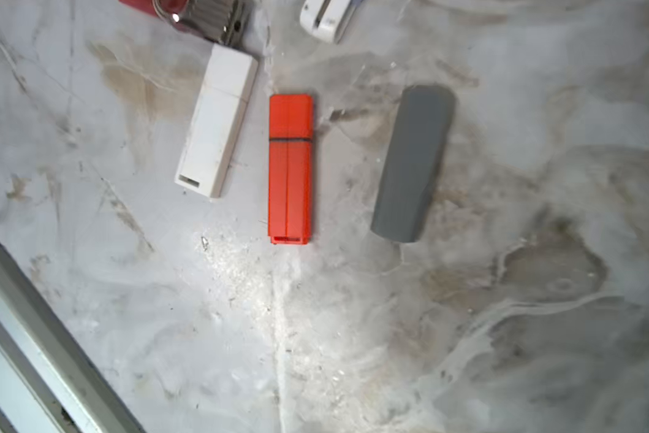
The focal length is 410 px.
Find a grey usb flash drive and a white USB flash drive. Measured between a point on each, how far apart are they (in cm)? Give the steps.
Grey usb flash drive: pixel (429, 101), depth ≈ 15.4 cm
White USB flash drive: pixel (229, 76), depth ≈ 16.5 cm
Gap across the image ≈ 7.9 cm
Depth gap = 16.5 − 15.4 = 1.1 cm
Total distance = √(gap across the image² + depth gap²) = √(7.9² + 1.1²) = 8.0 cm
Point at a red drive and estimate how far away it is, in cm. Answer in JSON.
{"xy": [290, 109], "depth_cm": 16.1}
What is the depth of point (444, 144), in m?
0.158
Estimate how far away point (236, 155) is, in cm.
17.4
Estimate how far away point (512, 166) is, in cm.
15.5
